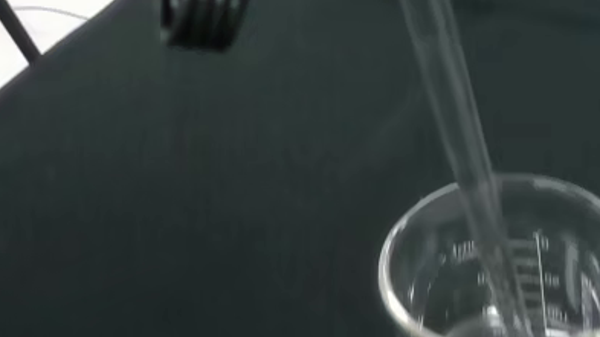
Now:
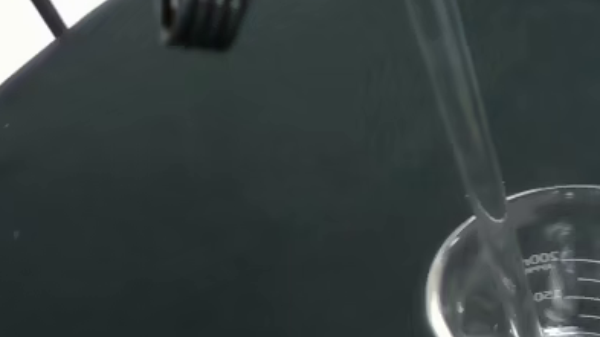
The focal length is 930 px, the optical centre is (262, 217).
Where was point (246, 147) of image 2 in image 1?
[219, 157]
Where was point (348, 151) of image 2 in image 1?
[314, 160]
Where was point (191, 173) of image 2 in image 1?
[168, 182]
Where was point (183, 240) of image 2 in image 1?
[162, 244]
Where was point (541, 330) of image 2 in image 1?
[486, 309]
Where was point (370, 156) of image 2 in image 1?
[334, 163]
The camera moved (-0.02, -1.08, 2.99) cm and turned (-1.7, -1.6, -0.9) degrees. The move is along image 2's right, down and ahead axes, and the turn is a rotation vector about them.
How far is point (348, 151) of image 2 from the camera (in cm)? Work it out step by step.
Same point in image 1: (314, 160)
Lens distortion: small
With the camera's turn undone = (314, 160) rotated by (1.7, 1.6, 0.9) degrees = (341, 133)
Shift in y = 133 − 151 = -18 px
Pixels from centre = 133 − 217 = -84 px
Depth = (focal length × move down − pixels from centre × move ahead) / shift = (930 × (-1.08) − (-84) × 2.99) / (-18) = (-1004.4 − (-251.16)) / (-18) = -753.24 / (-18) = 41.8 cm
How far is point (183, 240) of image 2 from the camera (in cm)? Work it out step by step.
Same point in image 1: (162, 244)
Lens distortion: small
With the camera's turn undone = (162, 244) rotated by (1.7, 1.6, 0.9) degrees = (188, 215)
Shift in y = 215 − 240 = -25 px
Pixels from centre = 215 − 217 = -2 px
Depth = (focal length × move down − pixels from centre × move ahead) / shift = (930 × (-1.08) − (-2) × 2.99) / (-25) = (-1004.4 − (-5.98)) / (-25) = -998.42 / (-25) = 39.9 cm
